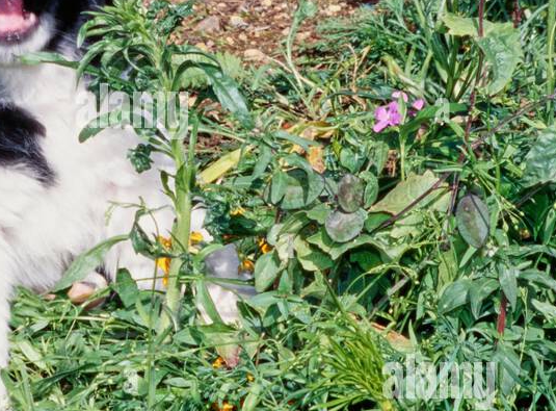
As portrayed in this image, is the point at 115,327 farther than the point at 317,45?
No

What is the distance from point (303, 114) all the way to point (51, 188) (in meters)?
0.96

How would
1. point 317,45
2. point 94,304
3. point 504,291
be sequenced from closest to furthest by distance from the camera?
point 504,291
point 94,304
point 317,45

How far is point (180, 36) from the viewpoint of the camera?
14.8 ft

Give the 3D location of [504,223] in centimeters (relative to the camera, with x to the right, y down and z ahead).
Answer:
(49, 4, 329)

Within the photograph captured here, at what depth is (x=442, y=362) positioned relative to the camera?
3125mm

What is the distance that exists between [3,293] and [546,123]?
4.15ft

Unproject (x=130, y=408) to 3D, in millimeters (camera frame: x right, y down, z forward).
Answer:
(-317, 435, 3200)

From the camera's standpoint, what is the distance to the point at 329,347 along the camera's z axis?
3019mm

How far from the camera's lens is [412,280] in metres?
3.31

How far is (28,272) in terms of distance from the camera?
3.60 meters

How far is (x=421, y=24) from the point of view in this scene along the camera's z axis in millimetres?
4107

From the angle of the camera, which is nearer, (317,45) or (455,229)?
(455,229)

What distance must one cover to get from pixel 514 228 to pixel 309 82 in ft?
2.92

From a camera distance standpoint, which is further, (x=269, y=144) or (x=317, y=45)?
(x=317, y=45)

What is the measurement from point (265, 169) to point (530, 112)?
0.64m

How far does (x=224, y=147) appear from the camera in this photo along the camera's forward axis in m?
3.95

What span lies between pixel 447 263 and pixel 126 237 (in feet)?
2.22

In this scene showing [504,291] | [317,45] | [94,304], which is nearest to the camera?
[504,291]

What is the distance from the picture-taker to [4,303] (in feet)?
11.0

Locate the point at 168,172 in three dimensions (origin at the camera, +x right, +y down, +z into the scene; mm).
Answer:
(-259, -79, 3532)

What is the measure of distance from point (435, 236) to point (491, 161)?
0.20 metres

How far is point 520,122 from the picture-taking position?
3397 millimetres
